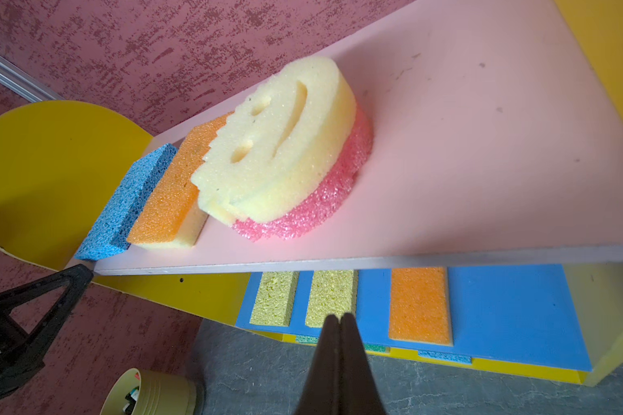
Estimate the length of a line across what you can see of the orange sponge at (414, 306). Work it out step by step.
Real size ≈ 6.9 cm
Opposite edges: (390, 306), (449, 306)
Size in the image = 449 - 390 = 59 px
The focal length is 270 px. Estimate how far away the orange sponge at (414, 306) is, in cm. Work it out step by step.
Distance from the camera = focal length · real size / size in the image = 270 · 6.9 / 59 = 31.6 cm
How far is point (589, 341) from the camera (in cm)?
23.4
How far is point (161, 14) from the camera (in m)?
0.41
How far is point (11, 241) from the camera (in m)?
0.29
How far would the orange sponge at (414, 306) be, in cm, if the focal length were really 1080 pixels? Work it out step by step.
Distance from the camera = focal length · real size / size in the image = 1080 · 6.9 / 59 = 126.3 cm
